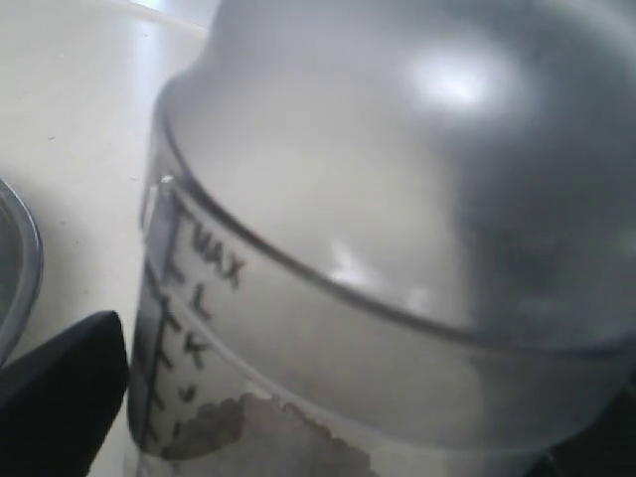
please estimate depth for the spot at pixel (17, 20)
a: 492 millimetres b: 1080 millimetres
a
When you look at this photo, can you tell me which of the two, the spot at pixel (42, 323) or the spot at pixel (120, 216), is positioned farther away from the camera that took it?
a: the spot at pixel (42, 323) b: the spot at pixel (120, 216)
b
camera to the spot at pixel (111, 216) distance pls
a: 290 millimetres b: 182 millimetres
a
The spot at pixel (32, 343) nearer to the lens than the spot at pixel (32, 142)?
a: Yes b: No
a
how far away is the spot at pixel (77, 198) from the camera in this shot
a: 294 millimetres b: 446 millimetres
a
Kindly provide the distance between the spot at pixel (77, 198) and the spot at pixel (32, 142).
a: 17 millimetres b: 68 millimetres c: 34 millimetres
b
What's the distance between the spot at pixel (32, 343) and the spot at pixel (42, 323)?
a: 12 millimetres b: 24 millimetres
a
